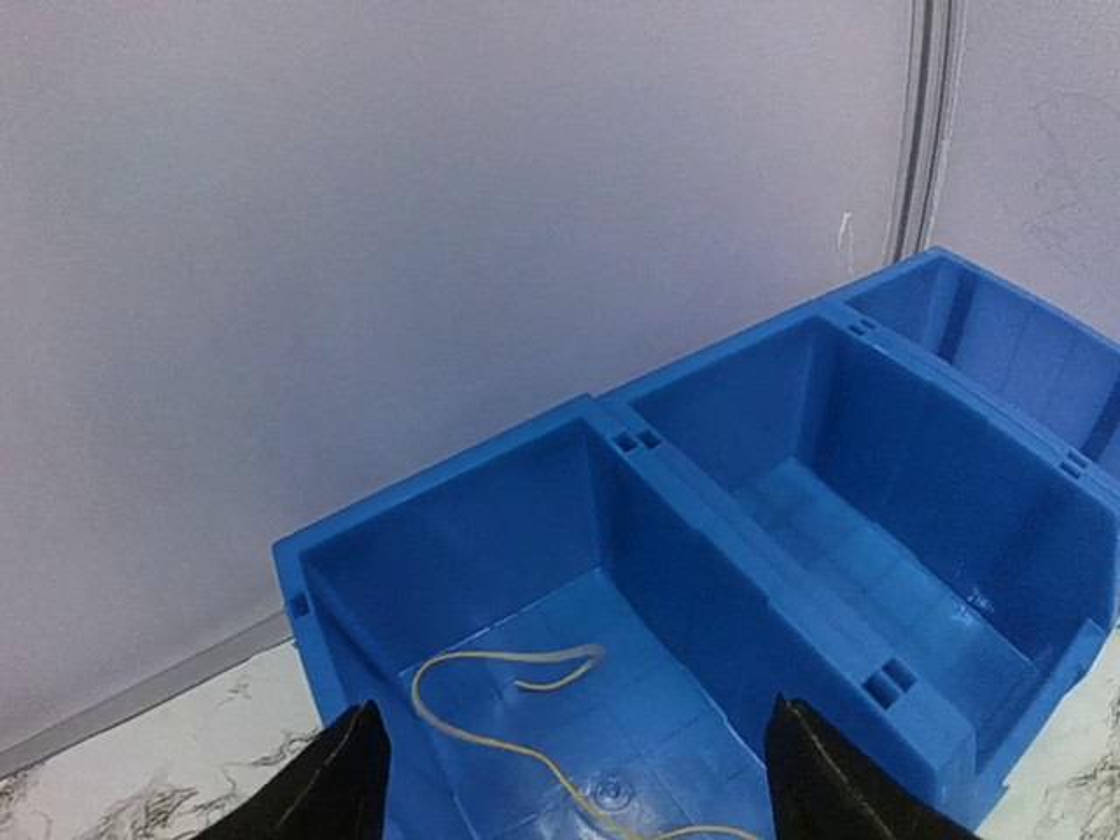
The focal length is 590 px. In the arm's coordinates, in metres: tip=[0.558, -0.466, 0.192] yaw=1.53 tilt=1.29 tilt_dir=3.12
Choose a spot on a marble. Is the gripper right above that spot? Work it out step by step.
Marble: pixel (158, 777)
Spot straight below the gripper: below the image
Gap right in the image ≈ -0.253 m
Gap up in the image ≈ 0.019 m
Image right, in the arm's axes = (cos(yaw), sin(yaw)) = (cos(1.53), sin(1.53)) = (0.041, 0.999)
Image up, in the arm's axes = (-sin(yaw), cos(yaw)) = (-0.999, 0.041)
Move = gap right * image right + gap up * image up = -0.253 * (0.041, 0.999) + 0.019 * (-0.999, 0.041) = (-0.029, -0.252) m
New position = tip + move = (0.558, -0.466) + (-0.029, -0.252) = (0.529, -0.718) m
Distance to move = sqrt((-0.029)^2 + (-0.252)^2) = 0.254 m
Lined up (within 0.02 m)? 0.254 >= 0.02, so no
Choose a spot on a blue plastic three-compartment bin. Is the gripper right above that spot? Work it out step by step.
Blue plastic three-compartment bin: pixel (849, 508)
Spot straight below the gripper: below the image
Gap right in the image ≈ 0.157 m
Gap up in the image ≈ 0.187 m
Image right, in the arm's axes = (cos(yaw), sin(yaw)) = (cos(1.53), sin(1.53)) = (0.041, 0.999)
Image up, in the arm's axes = (-sin(yaw), cos(yaw)) = (-0.999, 0.041)
Move = gap right * image right + gap up * image up = 0.157 * (0.041, 0.999) + 0.187 * (-0.999, 0.041) = (-0.180, 0.165) m
New position = tip + move = (0.558, -0.466) + (-0.180, 0.165) = (0.378, -0.301) m
Distance to move = sqrt((-0.180)^2 + 0.165^2) = 0.244 m
Lined up (within 0.02 m)? 0.244 >= 0.02, so no
